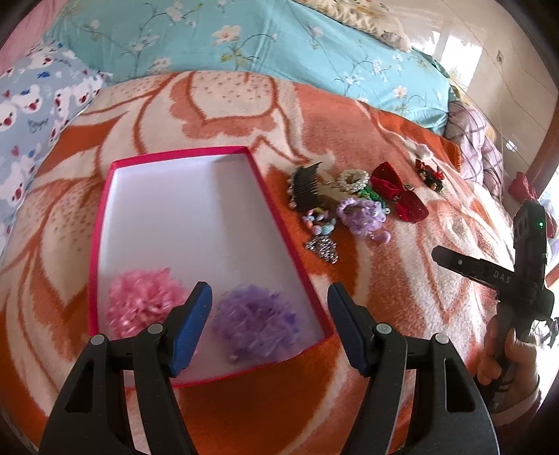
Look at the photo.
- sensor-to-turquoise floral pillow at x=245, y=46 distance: 15.0 in
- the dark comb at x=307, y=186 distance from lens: 12.4 in
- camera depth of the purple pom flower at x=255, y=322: 6.5 in
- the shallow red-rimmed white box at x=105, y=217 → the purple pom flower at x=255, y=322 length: 8.5 in
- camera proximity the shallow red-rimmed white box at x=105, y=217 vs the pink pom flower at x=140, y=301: the pink pom flower
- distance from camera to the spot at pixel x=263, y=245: 9.7 in
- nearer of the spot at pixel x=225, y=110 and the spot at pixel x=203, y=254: the spot at pixel x=203, y=254
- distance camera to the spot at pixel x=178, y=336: 2.8 in
